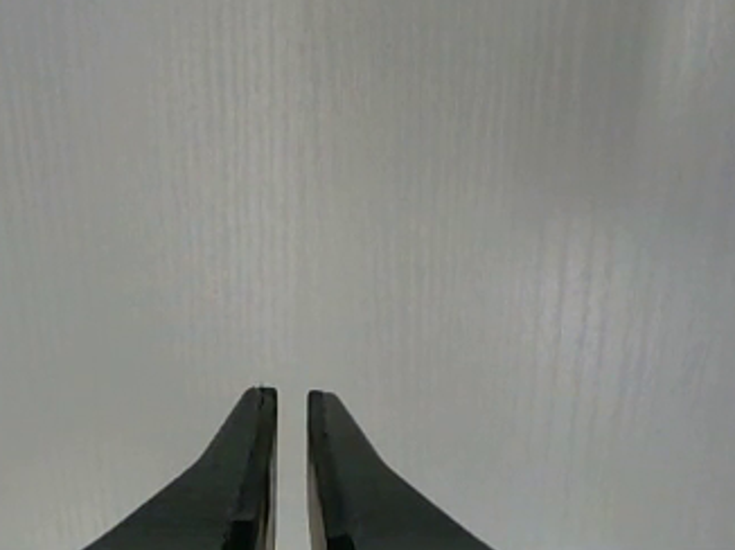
Out of the spot at pixel 598,143 and the spot at pixel 7,226, which one is the farther away? Answer in a sentence. -> The spot at pixel 7,226 is farther.
Depth of the spot at pixel 618,318 from the viewer? Tell me briefly. -> Roughly 22.6 cm from the viewpoint.
Range to the spot at pixel 359,5? Tell me briefly. -> Close to 21.1 cm.
Estimate the distance from the camera to the spot at pixel 521,109. Answer in a sentence. -> It's 21.2 cm away.
